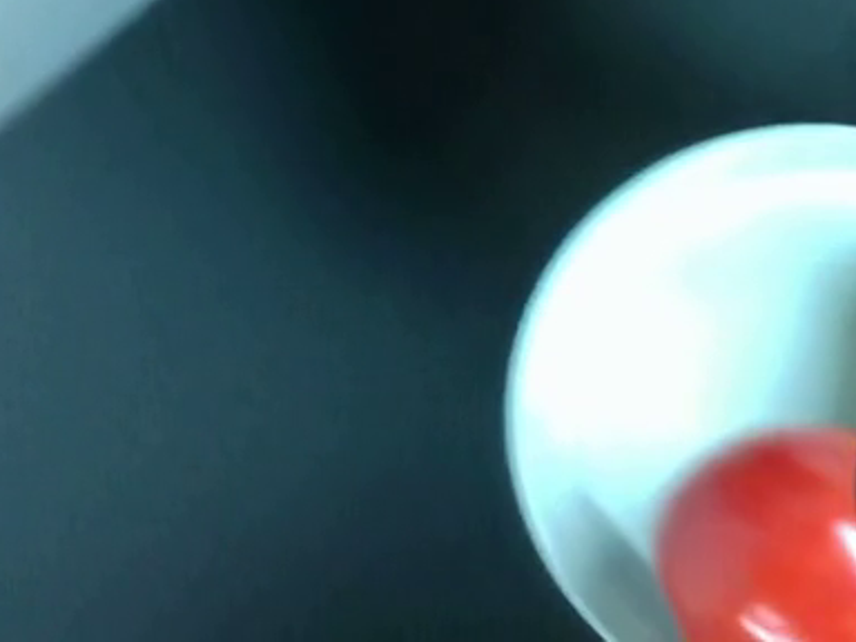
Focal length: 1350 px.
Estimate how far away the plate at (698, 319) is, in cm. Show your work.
Real size ≈ 10.7 cm
Edges: (535, 287), (845, 425)
Apparent size = √((845 - 535)² + (425 - 287)²) = 339 px
Distance from the camera = focal length · real size / apparent size = 1350 · 10.7 / 339 = 42.6 cm
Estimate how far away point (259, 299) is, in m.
0.498
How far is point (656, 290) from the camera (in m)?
0.439
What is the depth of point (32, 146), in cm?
56.6
